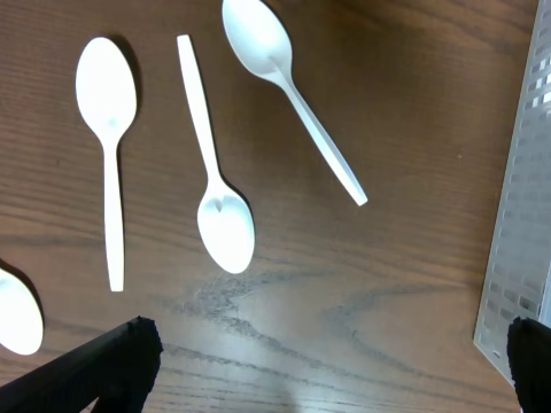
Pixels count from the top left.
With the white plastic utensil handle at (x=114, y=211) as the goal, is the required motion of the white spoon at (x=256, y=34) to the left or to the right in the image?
left
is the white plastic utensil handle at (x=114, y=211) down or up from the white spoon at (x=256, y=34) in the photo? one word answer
down
